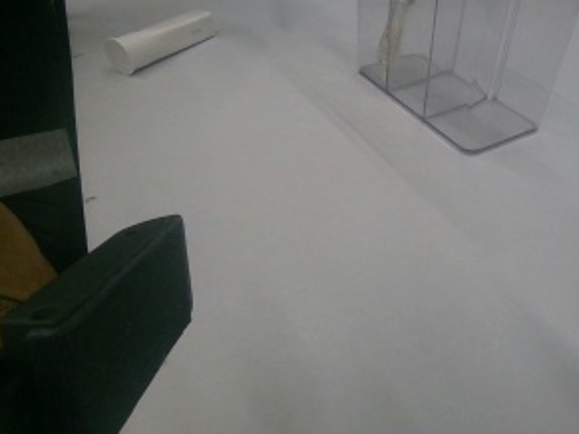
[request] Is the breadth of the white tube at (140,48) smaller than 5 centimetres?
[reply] Yes.
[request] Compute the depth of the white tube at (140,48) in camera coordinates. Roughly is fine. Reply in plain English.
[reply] The camera is separated from the white tube at (140,48) by 32 centimetres.
